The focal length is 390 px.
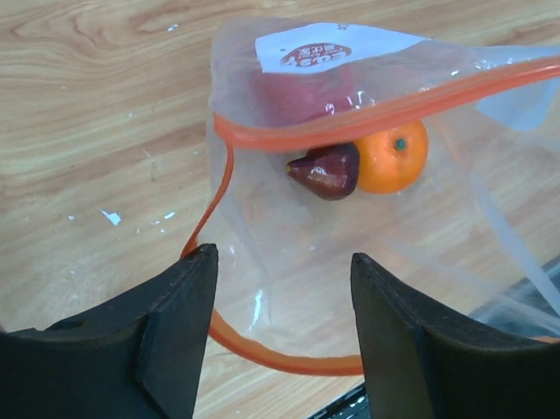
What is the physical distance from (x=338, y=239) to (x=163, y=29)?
0.231 meters

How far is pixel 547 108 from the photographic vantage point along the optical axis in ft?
1.487

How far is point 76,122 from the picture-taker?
0.289 meters

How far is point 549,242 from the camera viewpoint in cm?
44.8

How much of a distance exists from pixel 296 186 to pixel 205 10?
0.166 meters

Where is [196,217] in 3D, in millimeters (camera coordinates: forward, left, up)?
(316, 67, -6)

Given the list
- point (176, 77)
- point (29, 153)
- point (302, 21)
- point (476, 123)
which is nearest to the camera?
point (29, 153)

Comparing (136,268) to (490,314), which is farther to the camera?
(490,314)

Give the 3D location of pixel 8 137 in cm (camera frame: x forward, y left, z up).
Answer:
(27.5, 19.2, 5.1)

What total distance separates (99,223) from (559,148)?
0.506 m

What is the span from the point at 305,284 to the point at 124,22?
0.260m

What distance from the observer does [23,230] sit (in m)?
0.276

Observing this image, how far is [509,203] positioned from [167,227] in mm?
366

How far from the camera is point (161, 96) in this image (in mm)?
310

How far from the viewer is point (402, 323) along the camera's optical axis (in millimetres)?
84

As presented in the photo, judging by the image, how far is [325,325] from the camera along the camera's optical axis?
351 millimetres

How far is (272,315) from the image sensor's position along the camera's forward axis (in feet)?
1.099

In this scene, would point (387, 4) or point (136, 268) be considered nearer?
point (136, 268)

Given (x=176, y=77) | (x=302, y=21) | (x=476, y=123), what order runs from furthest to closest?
(x=476, y=123)
(x=302, y=21)
(x=176, y=77)

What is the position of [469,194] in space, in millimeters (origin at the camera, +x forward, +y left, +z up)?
(410, -202, 16)

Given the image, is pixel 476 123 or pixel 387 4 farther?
pixel 476 123

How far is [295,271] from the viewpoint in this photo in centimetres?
34.3
